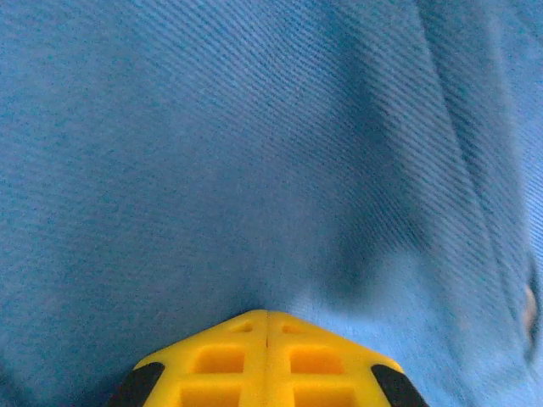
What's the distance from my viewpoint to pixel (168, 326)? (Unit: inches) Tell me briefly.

3.0 inches or so.

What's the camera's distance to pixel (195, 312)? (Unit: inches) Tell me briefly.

Roughly 3.1 inches from the viewpoint.

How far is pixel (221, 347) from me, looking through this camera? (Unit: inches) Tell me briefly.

I'd say 2.9 inches.

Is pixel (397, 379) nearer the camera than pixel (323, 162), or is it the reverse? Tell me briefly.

Pretty sure it's pixel (397, 379).

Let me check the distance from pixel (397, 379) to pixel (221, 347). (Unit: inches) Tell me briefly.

Best guess: 1.4 inches.

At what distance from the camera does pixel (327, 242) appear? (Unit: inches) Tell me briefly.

Around 3.6 inches.

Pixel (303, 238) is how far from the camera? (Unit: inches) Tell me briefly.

Close to 3.5 inches.

